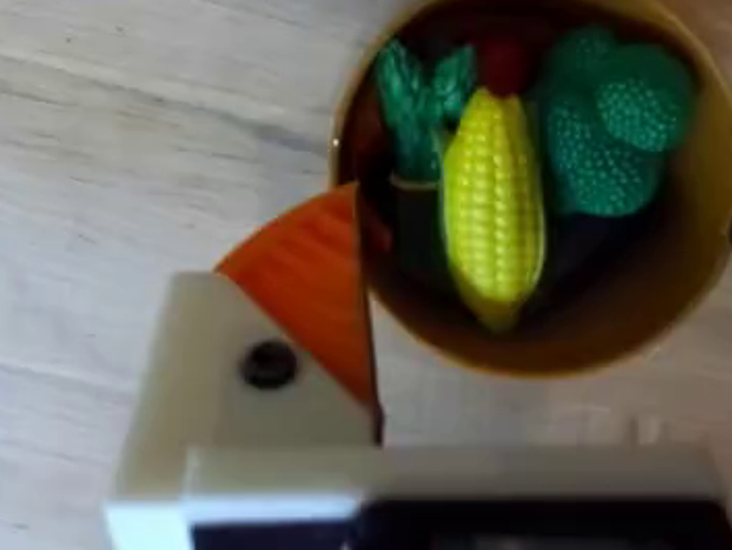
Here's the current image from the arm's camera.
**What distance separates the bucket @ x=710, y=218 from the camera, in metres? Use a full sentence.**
The camera is separated from the bucket @ x=710, y=218 by 0.261 m.

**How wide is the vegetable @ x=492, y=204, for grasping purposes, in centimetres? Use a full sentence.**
The estimated width of the vegetable @ x=492, y=204 is 3.2 cm.

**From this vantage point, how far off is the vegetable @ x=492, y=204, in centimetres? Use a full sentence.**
The vegetable @ x=492, y=204 appears at a camera distance of 23.6 cm.

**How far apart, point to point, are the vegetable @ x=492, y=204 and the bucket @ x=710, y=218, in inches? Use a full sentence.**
distance from the vegetable @ x=492, y=204 to the bucket @ x=710, y=218 is roughly 3.3 in

